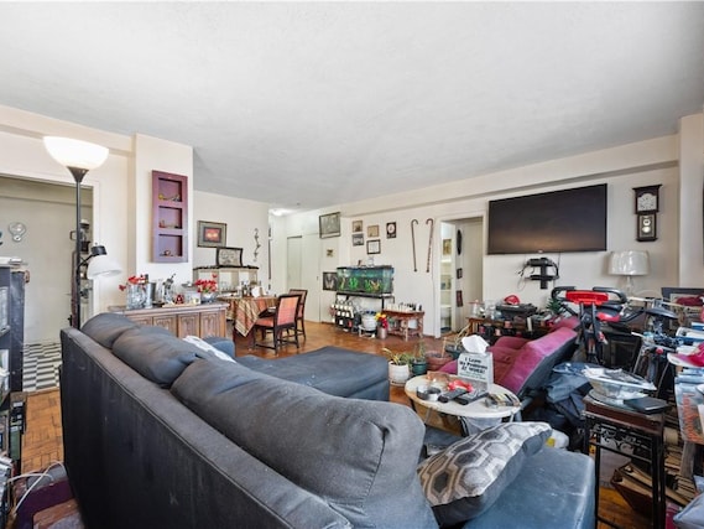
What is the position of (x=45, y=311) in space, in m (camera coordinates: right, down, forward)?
(-4.81, 0.74, 5.05)

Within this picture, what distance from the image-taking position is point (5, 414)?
1548 mm

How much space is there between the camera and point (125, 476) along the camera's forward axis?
3.31 feet

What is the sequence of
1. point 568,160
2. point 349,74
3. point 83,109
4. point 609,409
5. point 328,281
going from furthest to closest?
1. point 328,281
2. point 568,160
3. point 83,109
4. point 349,74
5. point 609,409

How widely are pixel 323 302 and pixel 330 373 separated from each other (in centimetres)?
543

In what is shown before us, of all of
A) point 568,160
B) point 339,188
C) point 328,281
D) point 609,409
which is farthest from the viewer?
point 328,281

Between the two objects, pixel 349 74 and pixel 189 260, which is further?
pixel 189 260

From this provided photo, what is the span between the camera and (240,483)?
1.87 feet

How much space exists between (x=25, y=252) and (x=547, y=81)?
693 cm

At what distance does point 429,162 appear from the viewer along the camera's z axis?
444 cm

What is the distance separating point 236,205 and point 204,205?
631mm

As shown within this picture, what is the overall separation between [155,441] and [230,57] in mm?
2317

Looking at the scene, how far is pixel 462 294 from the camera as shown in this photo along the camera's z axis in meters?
6.64

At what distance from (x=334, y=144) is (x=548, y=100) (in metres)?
2.09

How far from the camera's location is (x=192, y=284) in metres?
3.98

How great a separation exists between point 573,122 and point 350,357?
3.08m

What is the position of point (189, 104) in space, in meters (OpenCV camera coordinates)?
(-1.41, -1.39, 2.83)

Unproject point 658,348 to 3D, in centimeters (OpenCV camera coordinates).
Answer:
(162, 45, 177)

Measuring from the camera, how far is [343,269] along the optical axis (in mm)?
6880

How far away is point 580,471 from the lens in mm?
1079

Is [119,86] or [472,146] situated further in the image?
[472,146]

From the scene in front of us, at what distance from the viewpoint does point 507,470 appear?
2.82 feet

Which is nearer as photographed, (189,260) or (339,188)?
(189,260)
